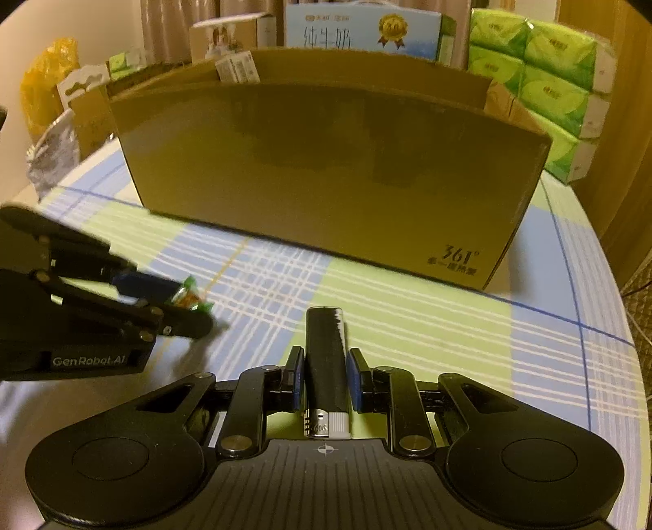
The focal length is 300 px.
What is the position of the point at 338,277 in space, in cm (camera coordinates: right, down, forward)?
(1.0, -0.4, 22.2)

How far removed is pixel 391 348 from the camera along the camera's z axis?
183 millimetres

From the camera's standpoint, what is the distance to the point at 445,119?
0.429 feet

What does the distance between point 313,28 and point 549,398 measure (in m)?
0.57

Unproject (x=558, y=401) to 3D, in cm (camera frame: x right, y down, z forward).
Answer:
(15.7, 8.0, 15.0)

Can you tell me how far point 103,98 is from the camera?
0.74 m

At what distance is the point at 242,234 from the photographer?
0.831 feet

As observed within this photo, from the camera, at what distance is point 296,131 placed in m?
0.16

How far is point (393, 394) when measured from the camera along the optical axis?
80 millimetres

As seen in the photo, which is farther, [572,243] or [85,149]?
[85,149]

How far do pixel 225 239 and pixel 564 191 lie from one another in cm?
46.2

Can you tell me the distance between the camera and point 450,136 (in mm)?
137

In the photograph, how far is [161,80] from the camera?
0.22 m

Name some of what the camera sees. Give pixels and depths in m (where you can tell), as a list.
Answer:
- candy [189, 295]: 0.181 m
- black lighter [327, 362]: 0.138 m
- milk carton [362, 34]: 0.355 m
- yellow bag [47, 82]

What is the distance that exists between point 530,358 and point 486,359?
1.49 inches

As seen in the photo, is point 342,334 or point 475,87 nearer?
point 342,334

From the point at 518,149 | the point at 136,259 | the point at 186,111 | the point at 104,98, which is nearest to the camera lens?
the point at 518,149

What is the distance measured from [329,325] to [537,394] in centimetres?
14.7
